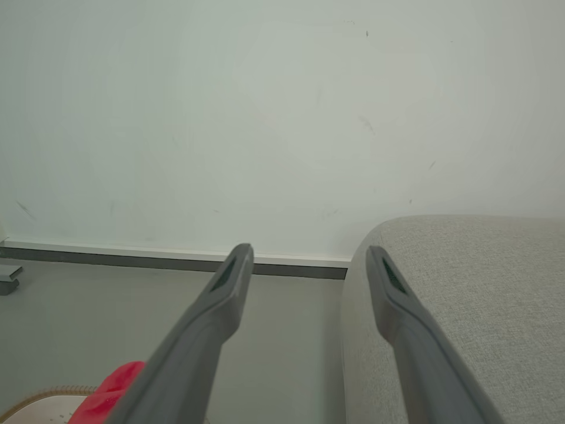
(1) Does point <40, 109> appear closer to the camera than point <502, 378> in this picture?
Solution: no
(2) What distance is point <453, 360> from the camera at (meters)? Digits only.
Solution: 0.057
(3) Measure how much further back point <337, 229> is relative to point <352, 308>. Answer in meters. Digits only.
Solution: 0.335
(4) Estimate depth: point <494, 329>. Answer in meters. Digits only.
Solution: 0.226
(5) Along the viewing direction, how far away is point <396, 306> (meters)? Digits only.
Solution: 0.075
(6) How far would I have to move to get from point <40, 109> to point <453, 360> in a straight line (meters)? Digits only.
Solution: 0.906
